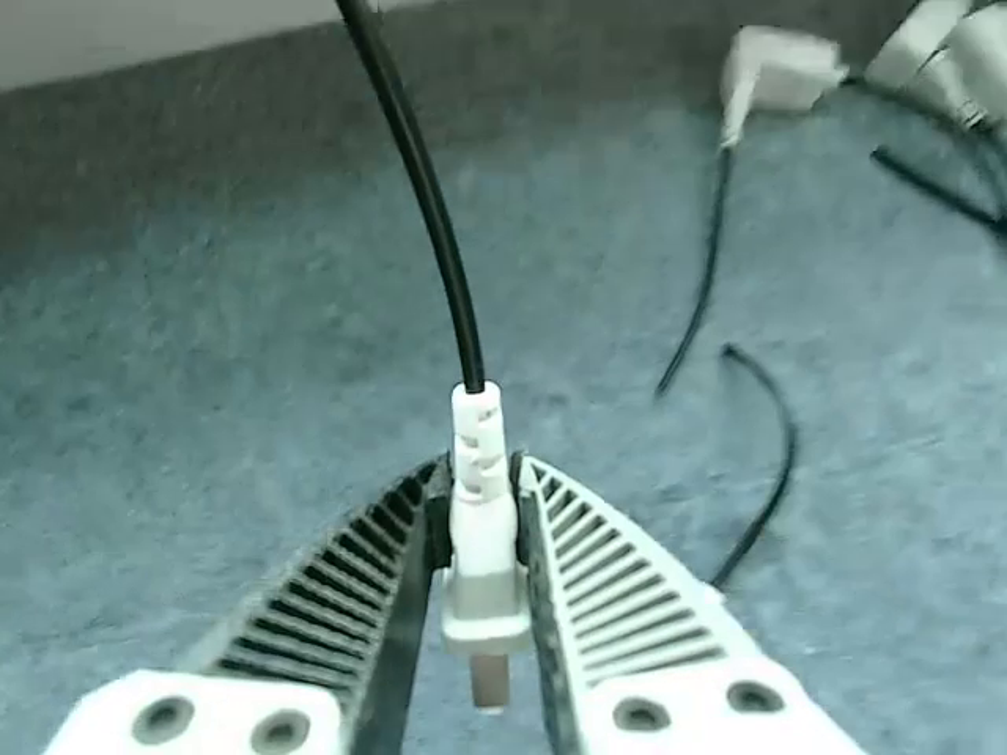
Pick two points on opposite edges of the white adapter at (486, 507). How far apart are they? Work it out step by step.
True span ≈ 6.0 cm
Endpoints: (486, 383), (486, 708)
Span in the image = 708 - 383 = 325 px
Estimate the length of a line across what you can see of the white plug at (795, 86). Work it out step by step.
True span ≈ 5.4 cm
Endpoints: (722, 86), (837, 86)
Span in the image = 837 - 722 = 115 px
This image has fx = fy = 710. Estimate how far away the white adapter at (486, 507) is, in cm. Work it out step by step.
Depth = focal length · true span / span in the image = 710 · 6.0 / 325 = 13.1 cm
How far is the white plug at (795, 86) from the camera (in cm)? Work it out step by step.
Depth = focal length · true span / span in the image = 710 · 5.4 / 115 = 33.3 cm
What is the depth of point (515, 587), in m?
0.121
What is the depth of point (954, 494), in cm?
31.3
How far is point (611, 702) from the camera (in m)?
0.074
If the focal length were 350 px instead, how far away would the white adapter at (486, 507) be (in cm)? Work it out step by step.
Depth = focal length · true span / span in the image = 350 · 6.0 / 325 = 6.5 cm
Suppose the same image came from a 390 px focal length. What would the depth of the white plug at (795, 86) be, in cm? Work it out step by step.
Depth = focal length · true span / span in the image = 390 · 5.4 / 115 = 18.3 cm
